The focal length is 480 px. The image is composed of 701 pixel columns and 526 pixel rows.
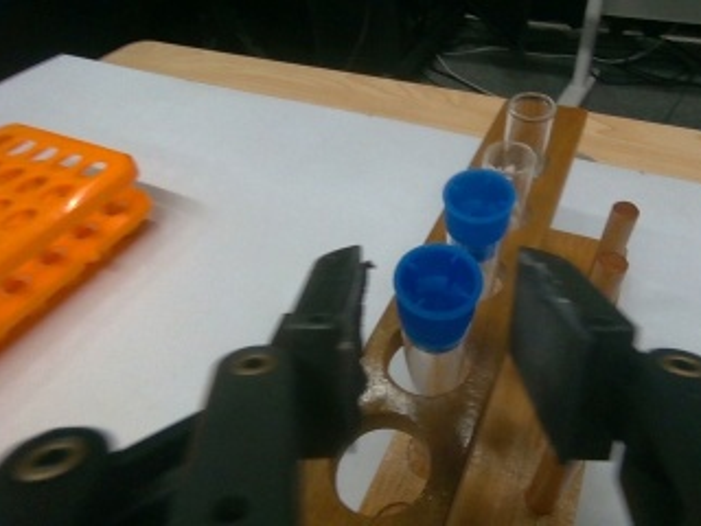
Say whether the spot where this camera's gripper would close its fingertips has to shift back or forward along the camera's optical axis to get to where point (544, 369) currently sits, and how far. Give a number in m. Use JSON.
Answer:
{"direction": "back", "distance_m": 0.032}

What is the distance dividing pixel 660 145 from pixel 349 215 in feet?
0.786

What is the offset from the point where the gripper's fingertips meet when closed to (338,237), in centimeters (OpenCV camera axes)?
(-2.5, -2.1, 17.3)

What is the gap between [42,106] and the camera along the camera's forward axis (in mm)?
468

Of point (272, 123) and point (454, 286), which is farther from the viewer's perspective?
point (272, 123)

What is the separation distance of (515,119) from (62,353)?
0.243 meters

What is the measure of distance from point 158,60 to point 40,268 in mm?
382

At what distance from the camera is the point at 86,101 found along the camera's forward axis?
0.462m

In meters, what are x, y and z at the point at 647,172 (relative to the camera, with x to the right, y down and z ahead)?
(0.207, -0.064, 0.314)

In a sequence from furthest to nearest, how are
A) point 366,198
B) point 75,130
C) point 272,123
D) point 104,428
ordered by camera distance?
point 75,130 → point 272,123 → point 366,198 → point 104,428

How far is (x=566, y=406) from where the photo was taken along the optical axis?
0.072 metres

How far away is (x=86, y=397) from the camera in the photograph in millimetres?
233

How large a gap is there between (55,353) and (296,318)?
22.9cm

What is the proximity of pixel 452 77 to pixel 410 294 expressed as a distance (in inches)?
71.24

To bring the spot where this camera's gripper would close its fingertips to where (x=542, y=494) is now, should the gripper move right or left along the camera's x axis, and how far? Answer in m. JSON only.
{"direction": "right", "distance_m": 0.044}

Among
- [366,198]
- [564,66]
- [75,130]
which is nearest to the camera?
[366,198]

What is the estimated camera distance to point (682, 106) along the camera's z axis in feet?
4.597

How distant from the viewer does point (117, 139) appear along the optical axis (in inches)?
15.96

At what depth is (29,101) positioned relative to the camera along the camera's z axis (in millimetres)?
477

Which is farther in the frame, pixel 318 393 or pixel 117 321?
pixel 117 321

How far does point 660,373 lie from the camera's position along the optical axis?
61mm

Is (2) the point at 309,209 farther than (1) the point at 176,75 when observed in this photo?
No

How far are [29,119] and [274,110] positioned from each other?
0.757ft

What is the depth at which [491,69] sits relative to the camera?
172.5 centimetres

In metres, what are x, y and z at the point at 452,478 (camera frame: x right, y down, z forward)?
(0.022, 0.046, 0.100)

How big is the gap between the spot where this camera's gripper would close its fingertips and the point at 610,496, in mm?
123

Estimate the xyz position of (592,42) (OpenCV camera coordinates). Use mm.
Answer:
(748, -681, 1403)
